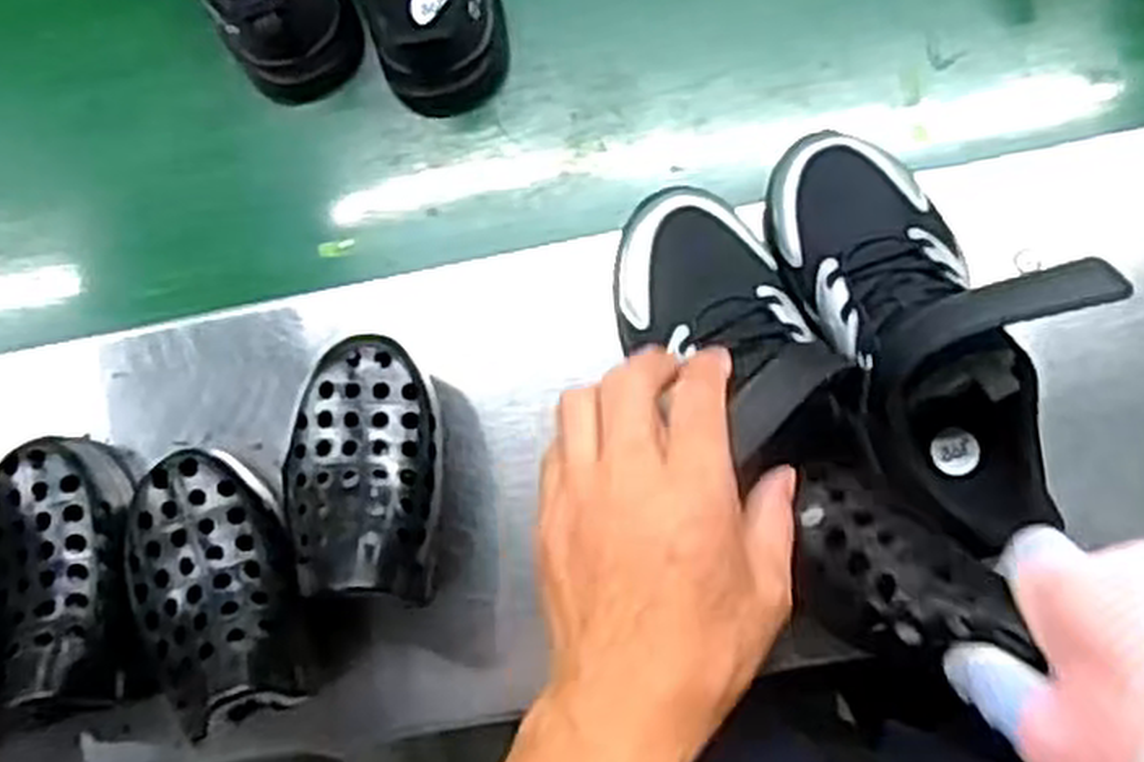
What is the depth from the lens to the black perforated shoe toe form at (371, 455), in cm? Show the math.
Opposite edges: (361, 336), (361, 600)
Actual size across the line of sight ≈ 12.2 cm
Apparent size = 600 − 336 = 264 px
Focal length ≈ 1110 px
Distance from the camera = focal length × actual size ÷ apparent size = 1110 × 12.2 ÷ 264 = 51.3 cm
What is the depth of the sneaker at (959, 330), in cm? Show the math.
Opposite edges: (798, 142), (1122, 303)
Actual size across the line of sight ≈ 16.2 cm
Apparent size = √((1122 − 798)² + (303 − 142)²) = 362 px
Distance from the camera = focal length × actual size ÷ apparent size = 1110 × 16.2 ÷ 362 = 49.7 cm
